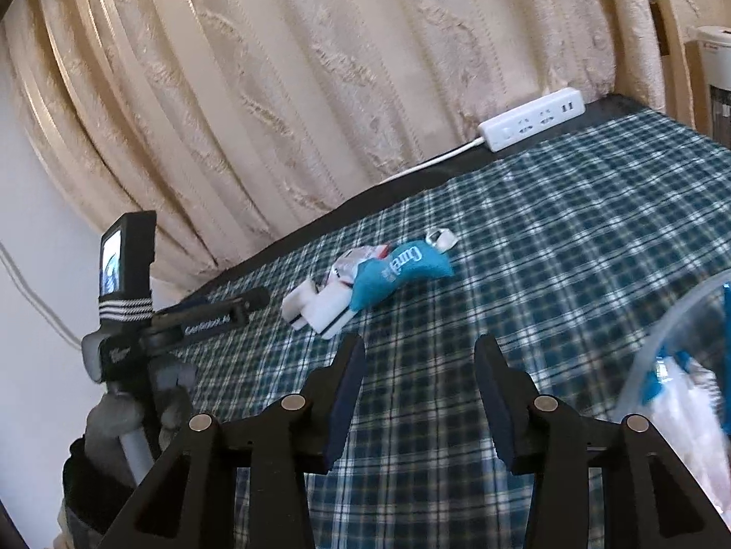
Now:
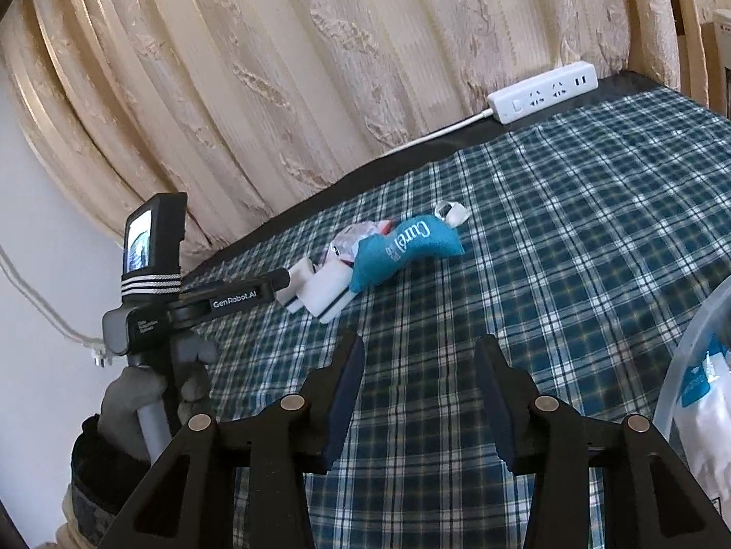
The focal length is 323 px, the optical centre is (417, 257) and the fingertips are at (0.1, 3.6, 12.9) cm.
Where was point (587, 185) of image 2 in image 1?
[567, 209]
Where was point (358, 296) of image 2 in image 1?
[357, 314]
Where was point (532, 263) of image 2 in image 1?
[514, 282]
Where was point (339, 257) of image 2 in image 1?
[340, 279]
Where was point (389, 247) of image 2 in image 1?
[385, 270]
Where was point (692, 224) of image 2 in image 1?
[664, 242]
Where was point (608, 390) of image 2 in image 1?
[579, 394]
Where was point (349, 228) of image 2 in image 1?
[349, 252]
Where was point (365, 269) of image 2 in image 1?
[363, 290]
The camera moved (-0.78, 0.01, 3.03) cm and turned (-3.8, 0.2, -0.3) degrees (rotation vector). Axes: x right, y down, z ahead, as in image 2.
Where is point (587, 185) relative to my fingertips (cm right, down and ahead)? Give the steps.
In image 1: (567, 209)
Lens distortion: too large to triangulate
Depth ≈ 27.3 cm
Right of the camera ≈ 16.3 cm
Down from the camera ≈ -6.9 cm
Offset = (right, down, depth) − fingertips = (16.3, -6.9, 27.3) − (0.1, 3.6, 12.9) = (16.2, -10.5, 14.4) cm
Is that point where the fingertips would close? no
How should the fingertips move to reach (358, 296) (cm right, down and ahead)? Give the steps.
In image 1: (357, 314)
Lens distortion: small
Without the rotation = (357, 314) rotated by (3.8, -0.2, 0.3) degrees = (356, 292)
Parallax in y = 292 − 296 = -4 px, too small to triangulate
Depth ≈ 31.7 cm
Right of the camera = (x − centre x) × depth ÷ focal length = (358 − 417) × 31.7 ÷ 323 = -5.8 cm
Down from the camera = (y − centre y) × depth ÷ focal length = (296 − 257) × 31.7 ÷ 323 = 3.8 cm
Offset = (right, down, depth) − fingertips = (-5.8, 3.8, 31.7) − (0.1, 3.6, 12.9) = (-5.9, 0.2, 18.8) cm
Is that point where the fingertips would close? no
